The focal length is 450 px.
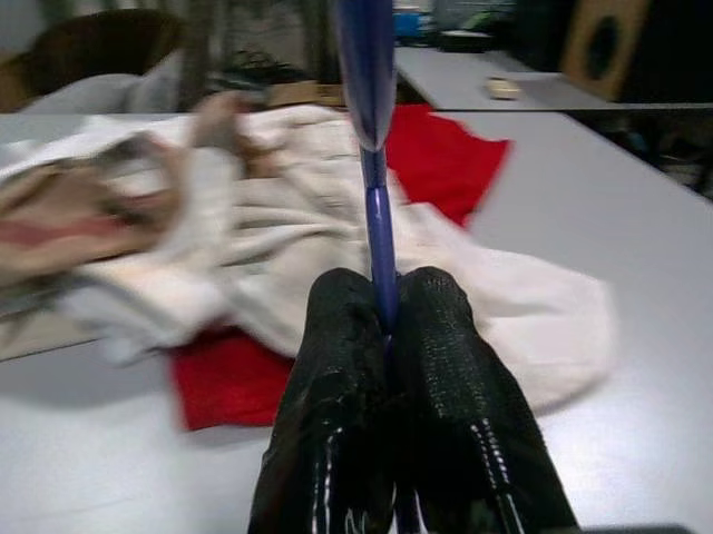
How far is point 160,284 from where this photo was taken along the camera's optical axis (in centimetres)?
24.2

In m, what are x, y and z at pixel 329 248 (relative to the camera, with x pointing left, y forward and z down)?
(0.015, 0.243, -0.007)

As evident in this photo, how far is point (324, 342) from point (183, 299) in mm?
191

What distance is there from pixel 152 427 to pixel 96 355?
0.198 ft

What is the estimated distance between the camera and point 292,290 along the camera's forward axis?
9.43 inches

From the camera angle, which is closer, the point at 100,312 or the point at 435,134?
the point at 100,312

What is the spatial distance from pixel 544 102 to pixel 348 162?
614 mm

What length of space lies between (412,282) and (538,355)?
0.221m

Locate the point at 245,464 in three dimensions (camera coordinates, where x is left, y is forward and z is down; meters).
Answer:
(0.051, 0.208, 0.093)

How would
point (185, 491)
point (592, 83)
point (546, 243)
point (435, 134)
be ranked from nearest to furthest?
point (185, 491) < point (546, 243) < point (435, 134) < point (592, 83)

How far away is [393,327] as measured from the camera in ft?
0.271

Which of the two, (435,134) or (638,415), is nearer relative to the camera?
(638,415)

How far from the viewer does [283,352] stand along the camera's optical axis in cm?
25.6

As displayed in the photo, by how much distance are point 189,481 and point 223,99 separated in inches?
8.52

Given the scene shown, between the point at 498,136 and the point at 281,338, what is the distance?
527 millimetres

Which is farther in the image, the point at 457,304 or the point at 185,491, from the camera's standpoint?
the point at 185,491

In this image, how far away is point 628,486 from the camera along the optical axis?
0.728 feet

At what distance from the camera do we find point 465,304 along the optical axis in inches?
3.17

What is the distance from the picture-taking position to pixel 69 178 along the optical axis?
0.868 ft

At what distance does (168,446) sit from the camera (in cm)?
20.9

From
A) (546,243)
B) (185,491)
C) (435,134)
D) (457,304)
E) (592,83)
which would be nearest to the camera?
(457,304)

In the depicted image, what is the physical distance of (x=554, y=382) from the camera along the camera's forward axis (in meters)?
0.261

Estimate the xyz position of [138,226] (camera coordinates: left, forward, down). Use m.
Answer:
(0.127, 0.265, -0.020)
